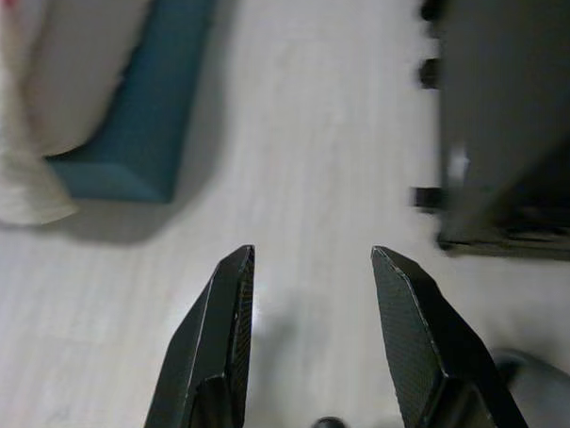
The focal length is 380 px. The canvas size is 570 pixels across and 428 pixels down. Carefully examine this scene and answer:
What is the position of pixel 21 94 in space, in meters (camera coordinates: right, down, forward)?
(-0.309, -0.140, 0.443)

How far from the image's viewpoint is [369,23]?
0.917 metres

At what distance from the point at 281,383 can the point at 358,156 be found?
46.3cm

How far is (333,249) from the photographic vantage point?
73.7 cm

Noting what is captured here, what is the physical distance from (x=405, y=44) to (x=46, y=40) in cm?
73.3

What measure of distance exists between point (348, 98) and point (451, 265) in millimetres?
418

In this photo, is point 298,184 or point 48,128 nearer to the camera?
point 48,128

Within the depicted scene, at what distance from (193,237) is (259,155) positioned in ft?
0.736

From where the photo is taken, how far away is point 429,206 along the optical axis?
2.368ft

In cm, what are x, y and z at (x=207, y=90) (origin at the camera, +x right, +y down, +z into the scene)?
(-18.4, -29.5, 90.6)

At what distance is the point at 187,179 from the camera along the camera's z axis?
0.832 meters

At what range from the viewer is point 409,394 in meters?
0.082

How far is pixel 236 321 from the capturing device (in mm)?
78

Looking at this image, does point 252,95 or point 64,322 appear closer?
point 64,322

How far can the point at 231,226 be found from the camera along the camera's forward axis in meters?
0.781

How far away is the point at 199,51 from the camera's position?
89.4 cm

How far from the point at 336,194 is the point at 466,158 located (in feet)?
0.895

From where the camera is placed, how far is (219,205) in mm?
801

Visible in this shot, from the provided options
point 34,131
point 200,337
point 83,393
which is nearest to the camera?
point 200,337

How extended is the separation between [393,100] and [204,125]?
16.78 inches

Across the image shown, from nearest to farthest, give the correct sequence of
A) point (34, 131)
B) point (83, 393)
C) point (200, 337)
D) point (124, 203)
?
1. point (200, 337)
2. point (34, 131)
3. point (83, 393)
4. point (124, 203)

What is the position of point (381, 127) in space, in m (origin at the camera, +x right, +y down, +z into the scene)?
(0.207, -0.185, 0.822)
